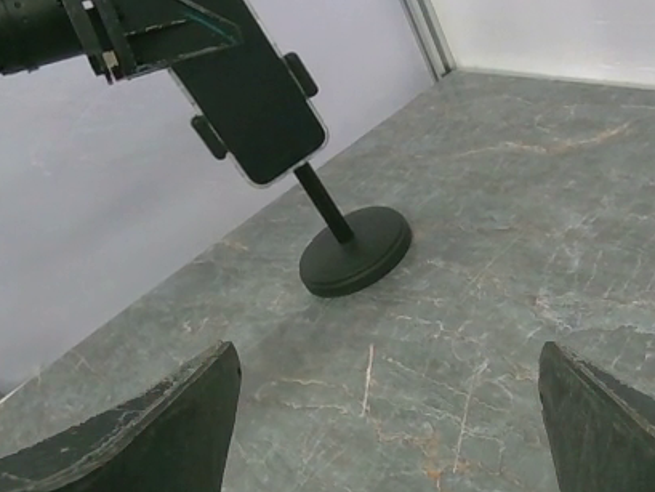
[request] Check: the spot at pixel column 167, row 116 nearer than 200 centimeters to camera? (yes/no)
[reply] Yes
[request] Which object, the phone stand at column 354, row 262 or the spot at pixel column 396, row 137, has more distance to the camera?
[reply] spot at pixel column 396, row 137
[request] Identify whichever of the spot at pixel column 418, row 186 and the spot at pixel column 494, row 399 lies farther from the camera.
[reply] spot at pixel column 418, row 186
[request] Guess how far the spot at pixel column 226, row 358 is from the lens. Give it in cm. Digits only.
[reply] 14
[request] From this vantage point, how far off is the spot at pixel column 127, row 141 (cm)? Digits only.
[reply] 77
